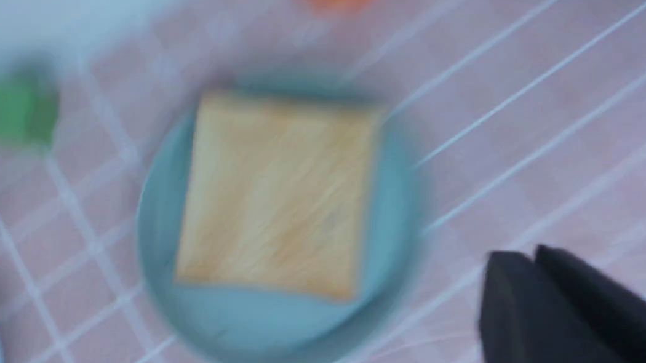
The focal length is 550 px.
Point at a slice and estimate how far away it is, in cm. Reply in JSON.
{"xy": [272, 225], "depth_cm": 34.0}
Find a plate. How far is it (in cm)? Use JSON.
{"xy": [253, 328], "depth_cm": 37.0}
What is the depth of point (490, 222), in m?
0.393
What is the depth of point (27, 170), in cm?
40.8
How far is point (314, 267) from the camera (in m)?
0.338
